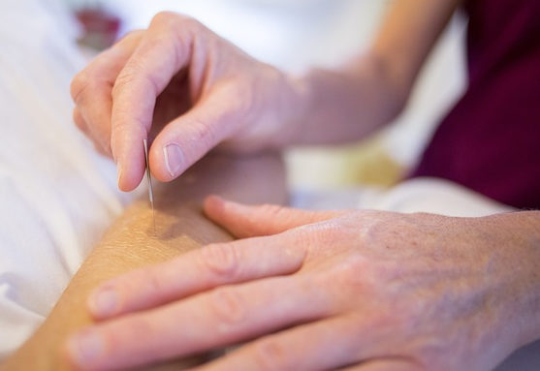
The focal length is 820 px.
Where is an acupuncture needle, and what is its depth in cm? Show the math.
Location: (149, 182)
Edge pixels: (144, 139), (155, 234)
Size in the image = √((155 − 144)² + (234 − 139)²) = 96 px
Actual size ≈ 4.0 cm
Distance from the camera = focal length × actual size ÷ size in the image = 820 × 4.0 ÷ 96 = 34.2 cm
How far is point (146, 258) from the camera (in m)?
0.317
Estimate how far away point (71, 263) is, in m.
0.333
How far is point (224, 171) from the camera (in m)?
0.407
